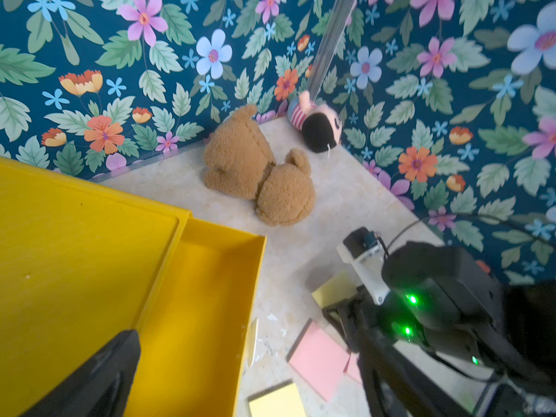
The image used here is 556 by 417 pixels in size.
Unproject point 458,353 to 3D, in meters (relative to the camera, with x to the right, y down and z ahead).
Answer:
(0.164, 0.125, 0.233)

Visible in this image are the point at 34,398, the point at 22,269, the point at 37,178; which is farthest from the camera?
the point at 37,178

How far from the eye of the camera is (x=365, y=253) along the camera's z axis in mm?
318

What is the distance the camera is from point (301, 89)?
2.462ft

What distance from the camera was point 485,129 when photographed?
54.0cm

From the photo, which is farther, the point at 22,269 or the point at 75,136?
the point at 75,136

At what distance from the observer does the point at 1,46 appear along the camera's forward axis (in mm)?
269

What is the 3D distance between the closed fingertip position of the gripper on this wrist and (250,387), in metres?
0.328

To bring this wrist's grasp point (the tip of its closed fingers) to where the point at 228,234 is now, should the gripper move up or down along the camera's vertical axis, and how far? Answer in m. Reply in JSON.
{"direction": "up", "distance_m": 0.024}

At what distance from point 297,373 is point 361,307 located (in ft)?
0.528

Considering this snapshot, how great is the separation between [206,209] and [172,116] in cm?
21.9

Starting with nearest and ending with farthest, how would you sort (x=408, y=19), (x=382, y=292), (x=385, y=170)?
(x=382, y=292)
(x=408, y=19)
(x=385, y=170)

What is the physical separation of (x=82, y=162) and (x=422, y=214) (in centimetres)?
85.4

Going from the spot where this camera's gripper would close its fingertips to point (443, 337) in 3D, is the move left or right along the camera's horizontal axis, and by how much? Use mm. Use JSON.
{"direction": "right", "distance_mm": 166}

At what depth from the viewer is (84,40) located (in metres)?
0.324

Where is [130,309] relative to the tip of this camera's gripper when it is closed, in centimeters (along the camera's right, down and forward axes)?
(-10.5, 2.4, 7.7)

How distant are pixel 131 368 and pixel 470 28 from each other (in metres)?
0.694

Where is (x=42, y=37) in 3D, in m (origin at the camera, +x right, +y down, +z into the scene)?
(-0.331, -0.227, 0.292)

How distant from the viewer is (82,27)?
12.36 inches

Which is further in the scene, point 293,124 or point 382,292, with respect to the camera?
point 293,124

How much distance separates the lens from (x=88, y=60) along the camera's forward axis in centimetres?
34.3

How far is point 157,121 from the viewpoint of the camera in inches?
19.45

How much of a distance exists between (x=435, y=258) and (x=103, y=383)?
0.246 meters

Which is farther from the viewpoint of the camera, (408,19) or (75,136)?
(408,19)

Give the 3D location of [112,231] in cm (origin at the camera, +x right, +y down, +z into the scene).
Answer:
(-15.1, 2.0, 19.5)

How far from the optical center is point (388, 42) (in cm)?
59.1

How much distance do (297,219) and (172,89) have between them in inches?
14.30
